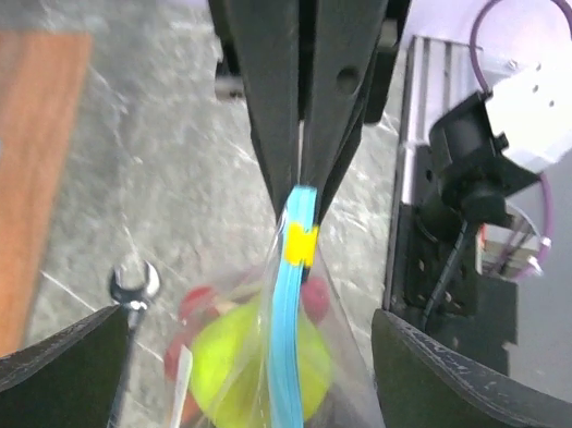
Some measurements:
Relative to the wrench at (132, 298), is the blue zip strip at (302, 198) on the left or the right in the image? right
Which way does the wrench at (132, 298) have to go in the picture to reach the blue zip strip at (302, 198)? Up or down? up
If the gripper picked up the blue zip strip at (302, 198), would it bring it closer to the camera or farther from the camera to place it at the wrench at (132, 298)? farther
